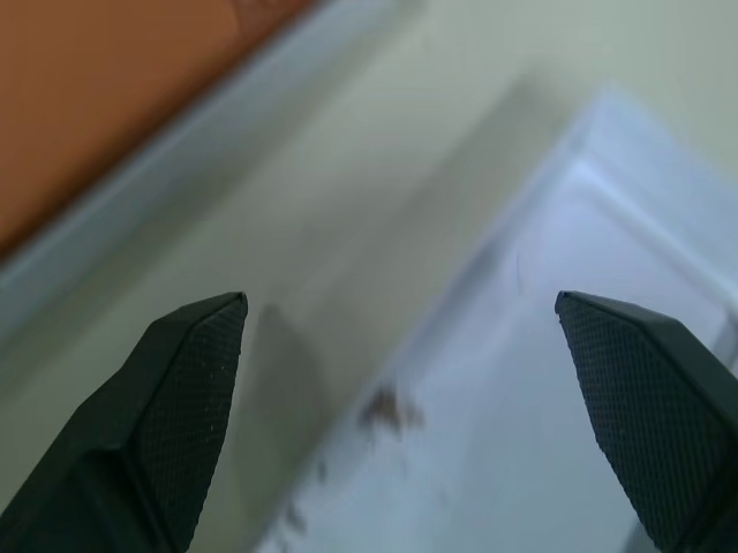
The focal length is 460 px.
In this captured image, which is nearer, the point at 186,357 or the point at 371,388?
the point at 186,357

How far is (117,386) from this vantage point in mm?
62

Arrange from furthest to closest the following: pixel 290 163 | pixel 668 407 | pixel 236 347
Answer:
1. pixel 290 163
2. pixel 236 347
3. pixel 668 407

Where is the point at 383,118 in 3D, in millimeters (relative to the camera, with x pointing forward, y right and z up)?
(142, 6, 49)

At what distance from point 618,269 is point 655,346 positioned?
8.4 centimetres

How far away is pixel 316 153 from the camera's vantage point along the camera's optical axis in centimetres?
13.3

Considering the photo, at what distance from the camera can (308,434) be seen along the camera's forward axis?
4.30 inches

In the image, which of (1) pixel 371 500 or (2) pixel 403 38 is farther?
(2) pixel 403 38

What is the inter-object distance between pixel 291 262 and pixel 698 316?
13.1cm

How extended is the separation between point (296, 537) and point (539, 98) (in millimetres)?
153

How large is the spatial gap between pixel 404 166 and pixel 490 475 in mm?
89

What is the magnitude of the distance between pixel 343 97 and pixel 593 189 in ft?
0.287

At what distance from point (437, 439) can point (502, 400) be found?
21mm

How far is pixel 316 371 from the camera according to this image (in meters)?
0.114

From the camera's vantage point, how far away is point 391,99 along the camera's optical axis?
5.70 inches

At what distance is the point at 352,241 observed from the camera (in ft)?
0.420

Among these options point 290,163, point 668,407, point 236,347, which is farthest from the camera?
point 290,163

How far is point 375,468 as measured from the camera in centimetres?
11.0

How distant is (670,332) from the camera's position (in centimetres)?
7.2

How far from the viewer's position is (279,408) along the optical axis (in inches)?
4.32

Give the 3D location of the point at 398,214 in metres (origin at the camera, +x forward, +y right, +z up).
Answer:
(0.134, 0.010, 0.018)

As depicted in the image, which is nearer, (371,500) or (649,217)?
(371,500)

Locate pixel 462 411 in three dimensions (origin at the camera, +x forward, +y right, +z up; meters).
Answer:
(0.119, 0.026, -0.036)
